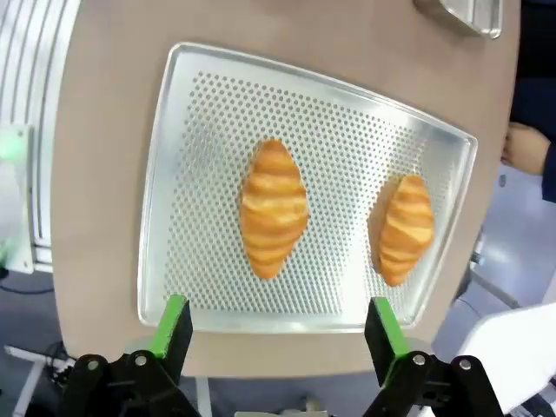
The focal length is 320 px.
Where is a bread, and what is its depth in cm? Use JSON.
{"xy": [273, 204], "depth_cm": 29.5}
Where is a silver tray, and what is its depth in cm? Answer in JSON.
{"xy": [352, 138], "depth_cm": 34.1}
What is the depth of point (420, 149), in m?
0.367
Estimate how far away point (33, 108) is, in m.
0.348
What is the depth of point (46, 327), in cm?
120.3
